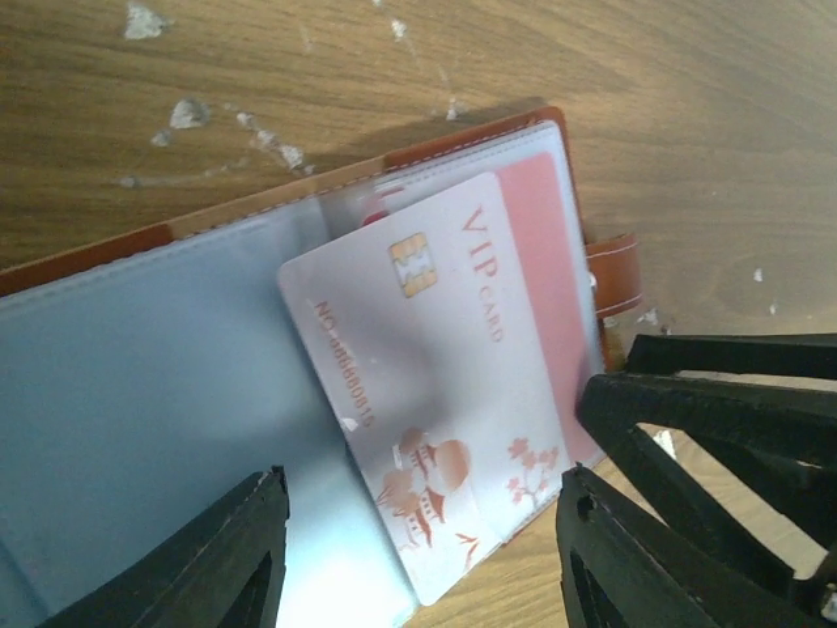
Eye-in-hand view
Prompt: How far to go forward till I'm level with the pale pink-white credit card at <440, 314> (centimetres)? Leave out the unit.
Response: 2.6

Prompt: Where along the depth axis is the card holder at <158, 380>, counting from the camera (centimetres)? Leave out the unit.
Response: 8.3

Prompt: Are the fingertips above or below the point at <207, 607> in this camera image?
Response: above

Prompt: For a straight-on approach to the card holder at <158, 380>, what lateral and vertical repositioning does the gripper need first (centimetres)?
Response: 4.3 left and 2.7 up

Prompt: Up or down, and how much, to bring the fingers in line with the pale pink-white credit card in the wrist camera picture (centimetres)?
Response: 2.7 up

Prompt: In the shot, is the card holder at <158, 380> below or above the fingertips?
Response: above

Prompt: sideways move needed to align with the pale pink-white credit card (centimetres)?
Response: 0.4 right

